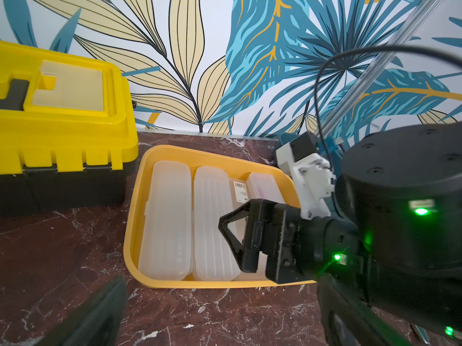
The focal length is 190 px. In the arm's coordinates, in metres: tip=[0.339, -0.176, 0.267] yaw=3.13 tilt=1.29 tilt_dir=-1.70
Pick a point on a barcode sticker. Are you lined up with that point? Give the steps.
Barcode sticker: at (241, 196)
Where the gripper would land if lowered vertically: (148, 345)
Error right in the image ~ 0.139 m
Error up in the image ~ 0.251 m
Image right, in the arm's axes = (cos(yaw), sin(yaw)) = (cos(3.13), sin(3.13)) = (-1.000, 0.012)
Image up, in the arm's axes = (-sin(yaw), cos(yaw)) = (-0.012, -1.000)
Move = error right * image right + error up * image up = 0.139 * (-1.000, 0.012) + 0.251 * (-0.012, -1.000) = (-0.142, -0.249) m
Goal = tip + move = (0.339, -0.176) + (-0.142, -0.249) = (0.197, -0.425) m
Length of the move = sqrt((-0.142)**2 + (-0.249)**2) = 0.287 m
Lined up (within 0.02 m)? 0.287 >= 0.02, so no
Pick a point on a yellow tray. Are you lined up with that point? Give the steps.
Yellow tray: at (237, 167)
Where the gripper would land if lowered vertically: (148, 345)
Error right in the image ~ 0.118 m
Error up in the image ~ 0.305 m
Image right, in the arm's axes = (cos(yaw), sin(yaw)) = (cos(3.13), sin(3.13)) = (-1.000, 0.012)
Image up, in the arm's axes = (-sin(yaw), cos(yaw)) = (-0.012, -1.000)
Move = error right * image right + error up * image up = 0.118 * (-1.000, 0.012) + 0.305 * (-0.012, -1.000) = (-0.122, -0.304) m
Goal = tip + move = (0.339, -0.176) + (-0.122, -0.304) = (0.217, -0.480) m
Length of the move = sqrt((-0.122)**2 + (-0.304)**2) = 0.328 m
Lined up (within 0.02 m)? 0.328 >= 0.02, so no
